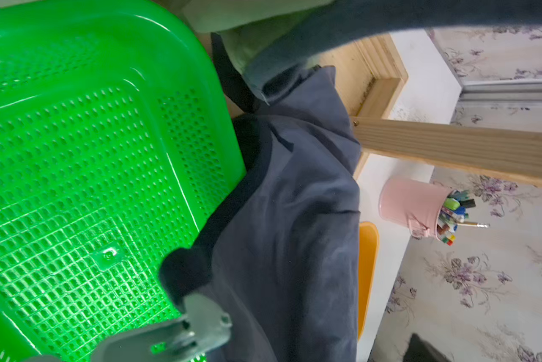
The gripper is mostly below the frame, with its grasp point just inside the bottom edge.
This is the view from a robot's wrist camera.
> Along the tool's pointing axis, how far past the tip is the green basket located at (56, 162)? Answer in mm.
The axial distance from the jaws to the green basket located at (56, 162) is 174 mm.
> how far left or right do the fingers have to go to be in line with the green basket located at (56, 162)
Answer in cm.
With respect to the gripper tips, the lateral displacement of the green basket located at (56, 162) is 18.8 cm to the left.
